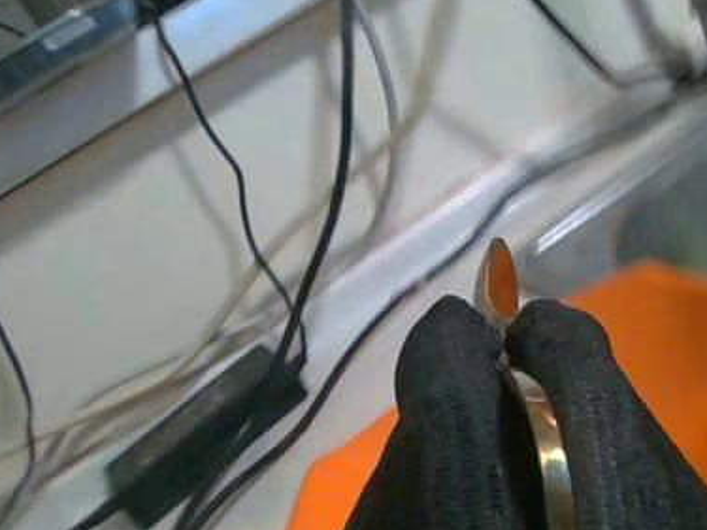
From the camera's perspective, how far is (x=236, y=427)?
1.619ft

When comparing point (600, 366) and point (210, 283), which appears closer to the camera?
point (600, 366)

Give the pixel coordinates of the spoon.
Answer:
[494, 274]

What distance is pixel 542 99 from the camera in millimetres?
588

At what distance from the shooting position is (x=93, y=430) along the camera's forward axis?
1.738ft

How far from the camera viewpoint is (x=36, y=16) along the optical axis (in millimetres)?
563

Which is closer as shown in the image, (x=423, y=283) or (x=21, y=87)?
(x=21, y=87)

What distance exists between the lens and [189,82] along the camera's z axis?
19.23 inches

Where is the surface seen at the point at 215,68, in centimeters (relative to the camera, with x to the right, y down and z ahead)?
(-8.8, -12.7, 50.9)

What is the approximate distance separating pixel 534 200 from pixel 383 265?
126mm

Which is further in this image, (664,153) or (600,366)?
(664,153)

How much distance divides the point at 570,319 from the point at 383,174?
48.3cm

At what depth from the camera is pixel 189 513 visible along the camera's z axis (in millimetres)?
445

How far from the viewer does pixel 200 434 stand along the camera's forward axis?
0.489 meters

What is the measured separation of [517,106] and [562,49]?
0.058 meters

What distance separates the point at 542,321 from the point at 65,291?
18.75 inches

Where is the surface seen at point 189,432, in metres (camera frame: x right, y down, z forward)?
(-0.104, 0.108, 0.492)

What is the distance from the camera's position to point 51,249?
50.7 centimetres
